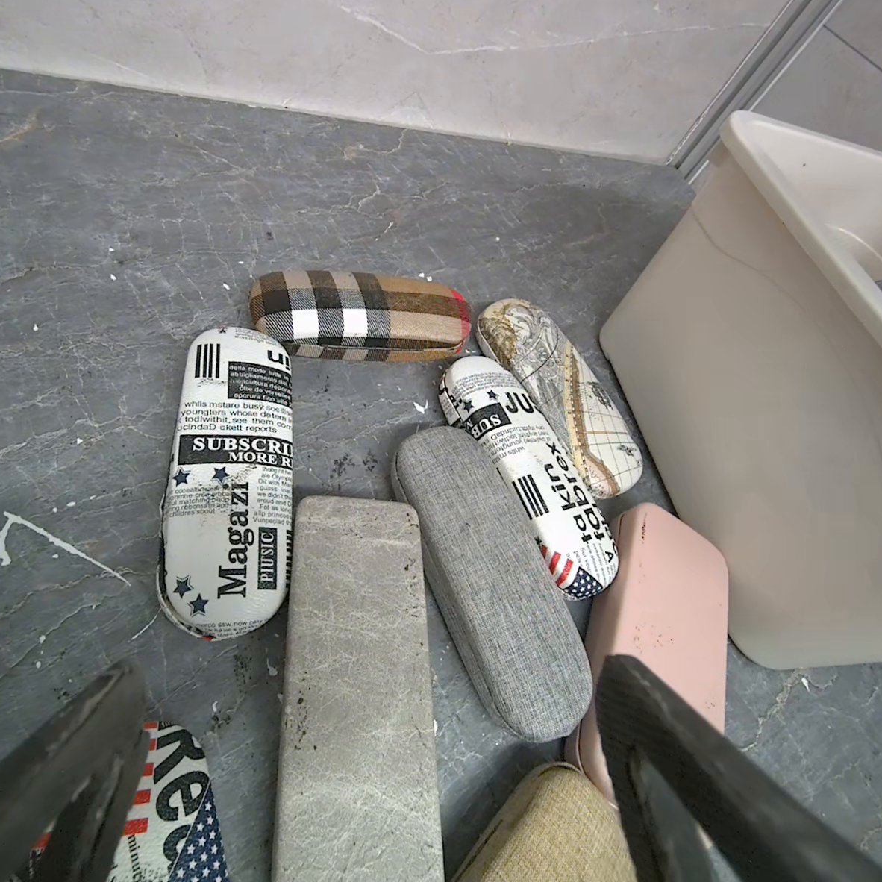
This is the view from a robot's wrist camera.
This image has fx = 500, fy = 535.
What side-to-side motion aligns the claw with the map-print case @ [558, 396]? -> Around 12.7 cm to the right.
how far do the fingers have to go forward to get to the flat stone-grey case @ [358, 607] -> 11.0 cm along the approach axis.
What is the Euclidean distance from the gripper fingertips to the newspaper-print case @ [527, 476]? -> Looks like 22.8 cm.
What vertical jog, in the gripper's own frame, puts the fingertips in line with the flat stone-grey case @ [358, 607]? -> The up/down offset of the flat stone-grey case @ [358, 607] from the tool axis, in gripper coordinates, is 9.5 cm down.
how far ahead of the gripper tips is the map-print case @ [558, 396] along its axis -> Approx. 25.2 cm.
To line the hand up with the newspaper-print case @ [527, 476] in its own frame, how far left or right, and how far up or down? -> The sideways and vertical offset from the gripper's axis to the newspaper-print case @ [527, 476] is 9.3 cm to the right and 8.0 cm down.
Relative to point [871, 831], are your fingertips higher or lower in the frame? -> In the frame, the fingertips appear higher than point [871, 831].
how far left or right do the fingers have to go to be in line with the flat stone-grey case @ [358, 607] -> 0.8 cm to the left to line up with the flat stone-grey case @ [358, 607].
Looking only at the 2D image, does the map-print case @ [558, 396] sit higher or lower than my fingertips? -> In the 2D image, the map-print case @ [558, 396] appears higher than the fingertips.
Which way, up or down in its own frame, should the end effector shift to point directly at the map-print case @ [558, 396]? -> In gripper coordinates, the vertical direction toward the map-print case @ [558, 396] is down.
